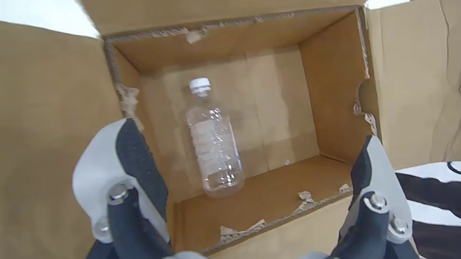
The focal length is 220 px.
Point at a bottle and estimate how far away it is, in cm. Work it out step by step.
Location: (212, 136)
Opposite edges: (198, 78), (227, 195)
Apparent size = sqrt((227 - 198)^2 + (195 - 78)^2) = 121 px
True size ≈ 18.3 cm
Depth = focal length * true size / apparent size = 220 * 18.3 / 121 = 33.3 cm
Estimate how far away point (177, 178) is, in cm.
37.4
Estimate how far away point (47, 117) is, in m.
0.139
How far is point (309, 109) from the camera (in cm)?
44.4
